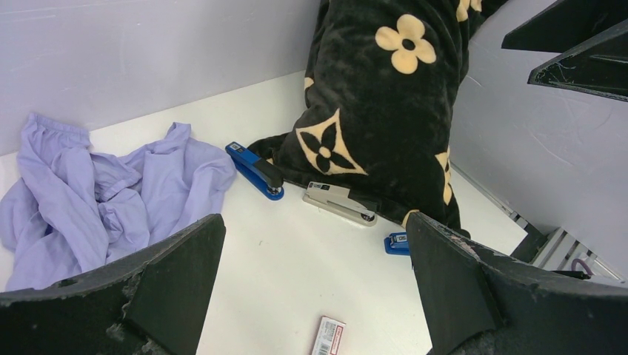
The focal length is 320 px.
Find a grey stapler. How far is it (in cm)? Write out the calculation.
Position in the image: (338, 200)
Edge pixels: (307, 188), (374, 213)
Size in pixels = √((374 − 307)² + (213 − 188)²) = 72 px
Actual size ≈ 13.9 cm
Distance = focal length × actual size / size in pixels = 320 × 13.9 / 72 = 61.8 cm
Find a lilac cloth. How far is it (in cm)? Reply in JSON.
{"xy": [92, 206], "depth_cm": 46.4}
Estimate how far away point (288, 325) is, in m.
0.489
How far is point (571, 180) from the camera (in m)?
0.684
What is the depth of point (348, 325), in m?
0.508
